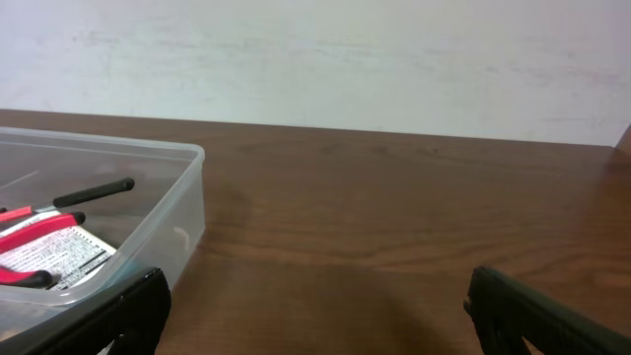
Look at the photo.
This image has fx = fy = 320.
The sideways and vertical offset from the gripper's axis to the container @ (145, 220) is 11.9 centimeters to the left and 5.1 centimeters down.
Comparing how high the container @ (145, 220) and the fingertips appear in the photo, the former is higher.
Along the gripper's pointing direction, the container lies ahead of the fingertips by 11.9 centimeters.
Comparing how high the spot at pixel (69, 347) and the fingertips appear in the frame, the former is lower.
